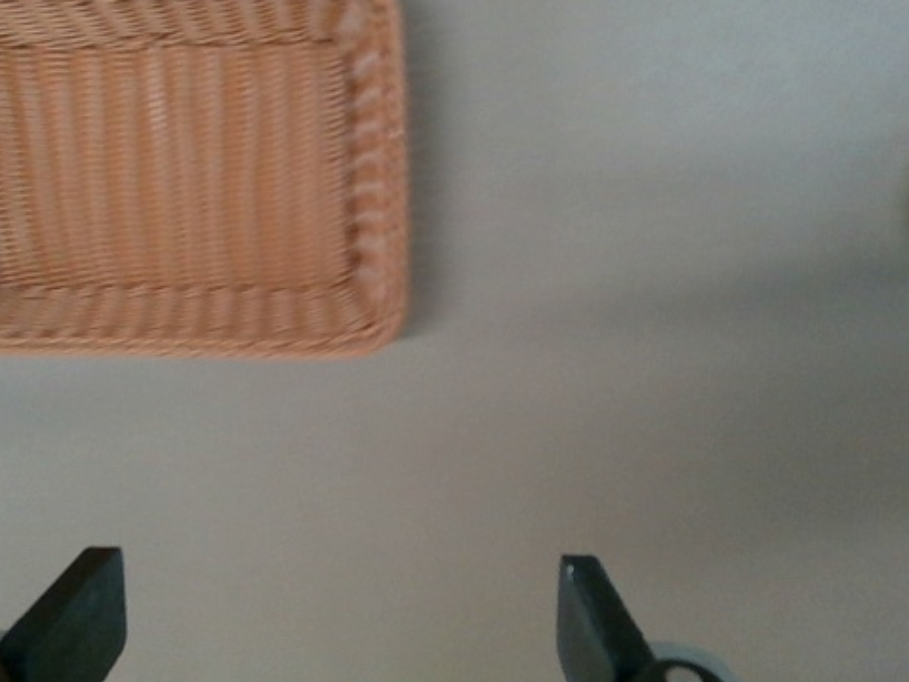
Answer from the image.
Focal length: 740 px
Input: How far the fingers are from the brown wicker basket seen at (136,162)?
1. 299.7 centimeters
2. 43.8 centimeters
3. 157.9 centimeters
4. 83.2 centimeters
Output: 2
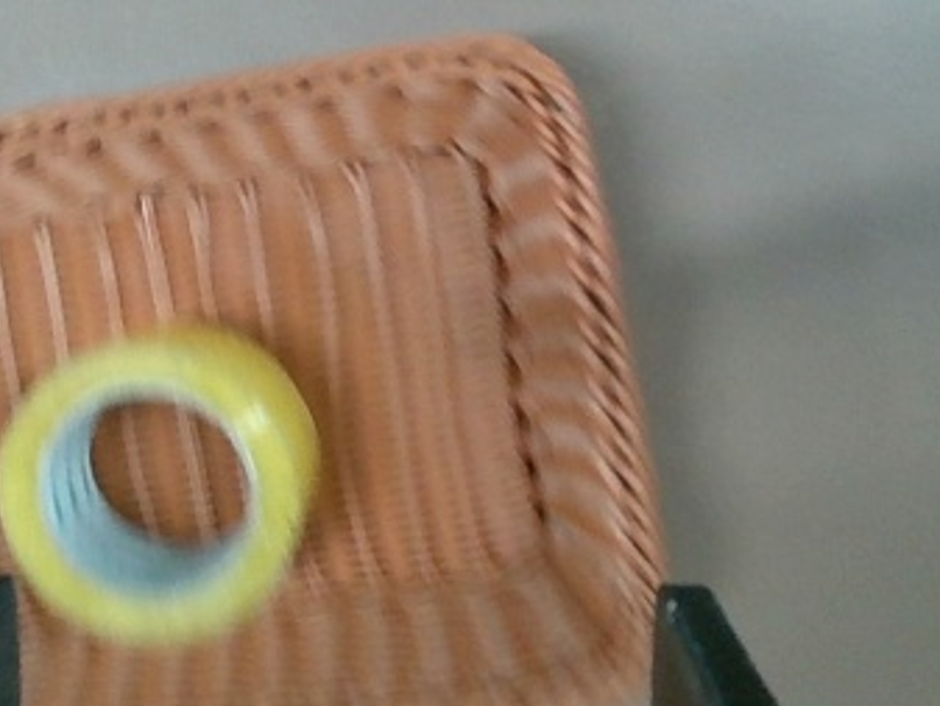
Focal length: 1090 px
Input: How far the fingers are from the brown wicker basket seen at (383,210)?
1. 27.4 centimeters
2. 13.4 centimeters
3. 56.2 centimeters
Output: 1
